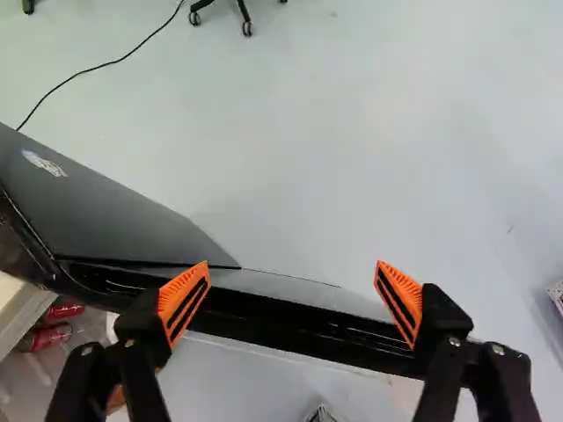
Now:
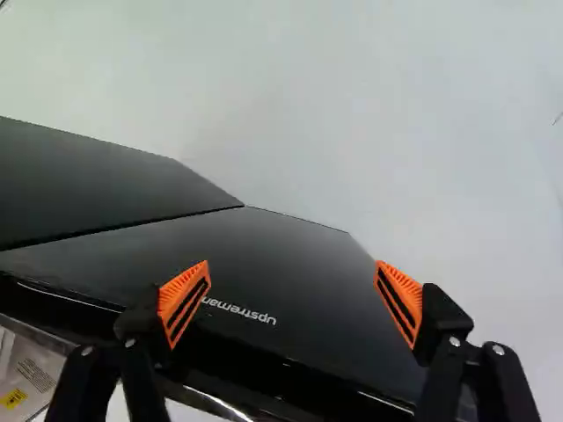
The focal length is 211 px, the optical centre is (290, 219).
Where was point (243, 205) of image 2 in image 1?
[240, 267]
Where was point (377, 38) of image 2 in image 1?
[366, 155]
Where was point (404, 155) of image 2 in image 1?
[387, 242]
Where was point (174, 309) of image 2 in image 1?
on the gripper
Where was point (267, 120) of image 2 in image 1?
[276, 198]
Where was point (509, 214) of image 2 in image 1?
[482, 307]
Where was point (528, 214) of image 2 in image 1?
[498, 309]
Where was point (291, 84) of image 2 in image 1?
[299, 176]
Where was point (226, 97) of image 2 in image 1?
[245, 176]
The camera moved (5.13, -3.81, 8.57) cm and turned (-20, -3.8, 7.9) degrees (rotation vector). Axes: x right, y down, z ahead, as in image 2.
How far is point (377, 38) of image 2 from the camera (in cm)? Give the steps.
In image 1: (366, 155)
Lens distortion: small
Without the rotation = (366, 155) rotated by (20, 3.8, -7.9) degrees = (383, 43)
Shift in x = 383 - 377 = 6 px, too small to triangulate
Depth by eye ≈ 82.0 cm
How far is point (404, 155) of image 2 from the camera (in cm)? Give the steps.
In image 1: (387, 242)
Lens distortion: small
Without the rotation = (387, 242) rotated by (20, 3.8, -7.9) degrees = (406, 151)
Shift in y = 151 - 155 = -4 px, too small to triangulate
Depth by eye ≈ 85.6 cm
